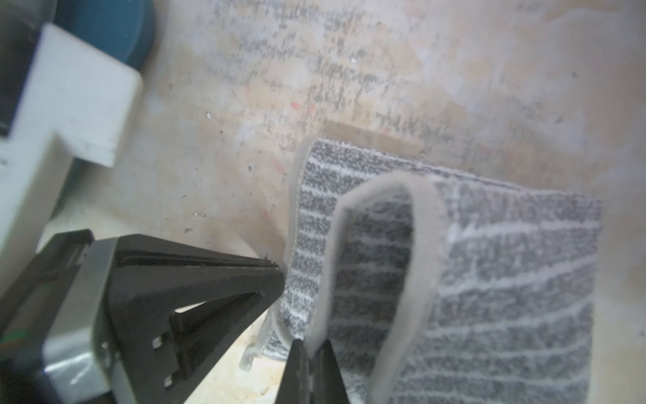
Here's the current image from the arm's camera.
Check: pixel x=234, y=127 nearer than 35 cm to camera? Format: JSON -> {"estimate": true}
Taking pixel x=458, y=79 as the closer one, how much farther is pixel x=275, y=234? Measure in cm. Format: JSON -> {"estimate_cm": 3.1}
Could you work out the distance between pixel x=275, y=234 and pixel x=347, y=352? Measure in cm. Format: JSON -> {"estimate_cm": 7.9}
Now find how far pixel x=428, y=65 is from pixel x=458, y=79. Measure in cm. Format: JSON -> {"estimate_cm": 1.7}
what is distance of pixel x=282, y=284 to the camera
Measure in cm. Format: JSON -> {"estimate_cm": 13.1}
